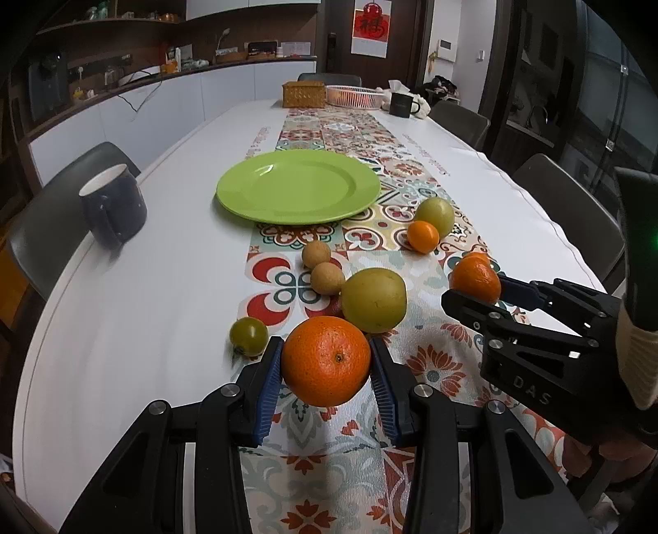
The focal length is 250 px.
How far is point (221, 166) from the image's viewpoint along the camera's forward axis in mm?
398

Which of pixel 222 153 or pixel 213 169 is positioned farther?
pixel 222 153

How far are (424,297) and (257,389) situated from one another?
0.185m

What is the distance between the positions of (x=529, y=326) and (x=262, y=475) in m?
0.176

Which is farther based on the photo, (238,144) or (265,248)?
(238,144)

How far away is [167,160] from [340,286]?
0.509 meters

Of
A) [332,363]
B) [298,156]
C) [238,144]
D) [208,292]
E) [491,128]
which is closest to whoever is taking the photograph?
[332,363]

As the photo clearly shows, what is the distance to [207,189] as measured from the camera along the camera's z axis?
33.8cm

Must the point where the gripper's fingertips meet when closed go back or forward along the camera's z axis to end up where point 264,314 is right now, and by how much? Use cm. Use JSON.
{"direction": "forward", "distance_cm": 7.1}

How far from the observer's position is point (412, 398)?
7.2 centimetres

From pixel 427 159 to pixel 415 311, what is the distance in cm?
41.6

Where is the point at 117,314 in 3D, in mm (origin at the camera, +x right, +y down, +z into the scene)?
(-205, 35, 185)

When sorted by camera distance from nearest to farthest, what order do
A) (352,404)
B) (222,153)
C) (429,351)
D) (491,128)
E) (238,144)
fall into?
(352,404) < (429,351) < (222,153) < (238,144) < (491,128)

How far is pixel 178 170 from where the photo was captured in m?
0.397

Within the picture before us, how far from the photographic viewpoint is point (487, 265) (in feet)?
0.504

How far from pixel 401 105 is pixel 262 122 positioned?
0.533m

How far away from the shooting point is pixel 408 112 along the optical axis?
2.599ft

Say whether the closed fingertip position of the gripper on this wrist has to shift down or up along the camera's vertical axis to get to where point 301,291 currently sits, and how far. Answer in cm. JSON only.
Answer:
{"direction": "up", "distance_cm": 2.4}

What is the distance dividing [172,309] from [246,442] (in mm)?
180

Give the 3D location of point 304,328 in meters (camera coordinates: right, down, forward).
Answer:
(-0.009, 0.020, 0.104)

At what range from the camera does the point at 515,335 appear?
99 millimetres

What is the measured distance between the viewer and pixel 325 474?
0.123 metres

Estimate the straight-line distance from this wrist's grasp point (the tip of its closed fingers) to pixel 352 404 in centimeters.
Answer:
5.9

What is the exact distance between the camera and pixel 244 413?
2.70 inches

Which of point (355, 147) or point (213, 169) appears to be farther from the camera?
point (355, 147)

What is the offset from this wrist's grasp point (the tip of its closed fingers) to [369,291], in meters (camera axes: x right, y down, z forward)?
(0.029, -0.027, 0.036)

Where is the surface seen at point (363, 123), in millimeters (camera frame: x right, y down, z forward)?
(112, -471, 651)
